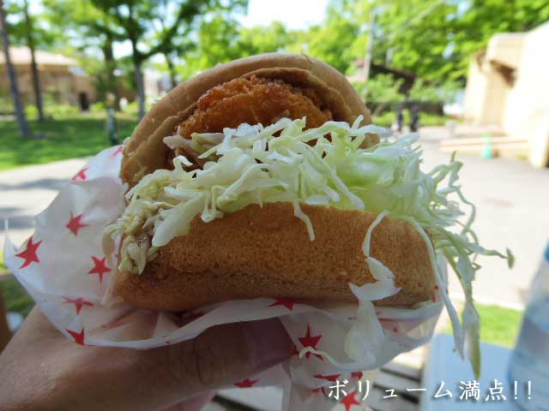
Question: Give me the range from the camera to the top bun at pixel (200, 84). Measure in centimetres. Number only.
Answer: 17.2

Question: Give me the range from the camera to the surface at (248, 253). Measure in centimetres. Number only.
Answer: 13.7

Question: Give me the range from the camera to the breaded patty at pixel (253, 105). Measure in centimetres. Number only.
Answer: 16.3

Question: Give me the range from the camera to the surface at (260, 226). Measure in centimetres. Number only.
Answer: 13.7

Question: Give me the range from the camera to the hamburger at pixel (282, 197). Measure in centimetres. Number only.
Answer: 13.9

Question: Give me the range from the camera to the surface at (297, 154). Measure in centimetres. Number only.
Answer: 14.1

